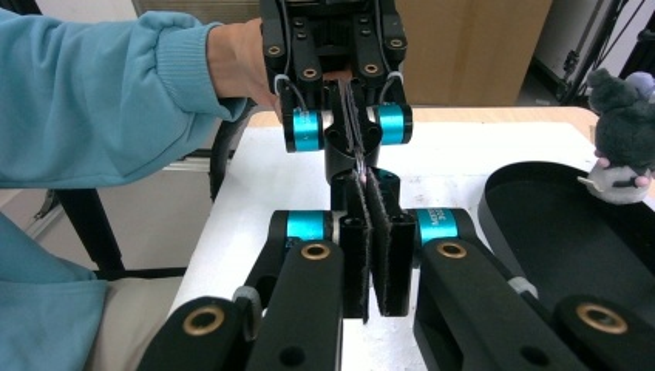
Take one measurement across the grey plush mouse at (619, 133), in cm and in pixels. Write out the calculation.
Physical size ≈ 11.2 cm
Edges: (614, 203), (624, 81)
Size in the image = √((624 - 614)² + (203 - 81)²) = 122 px
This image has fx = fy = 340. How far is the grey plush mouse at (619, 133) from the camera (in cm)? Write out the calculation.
Depth = focal length × physical size / size in the image = 340 × 11.2 / 122 = 31.2 cm
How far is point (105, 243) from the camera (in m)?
0.61
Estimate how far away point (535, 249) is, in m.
0.33
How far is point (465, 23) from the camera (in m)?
1.61
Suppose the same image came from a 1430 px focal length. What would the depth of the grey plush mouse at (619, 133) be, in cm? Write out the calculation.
Depth = focal length × physical size / size in the image = 1430 × 11.2 / 122 = 131.3 cm
